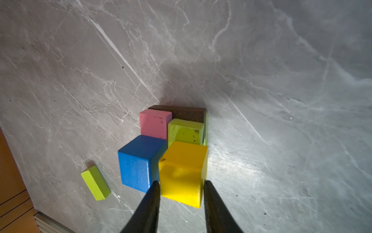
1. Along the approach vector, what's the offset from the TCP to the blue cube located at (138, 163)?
around 0.4 in
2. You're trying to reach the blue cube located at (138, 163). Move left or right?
left
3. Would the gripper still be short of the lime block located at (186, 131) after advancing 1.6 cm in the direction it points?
yes
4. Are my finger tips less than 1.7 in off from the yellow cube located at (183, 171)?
yes
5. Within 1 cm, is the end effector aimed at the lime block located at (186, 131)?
no
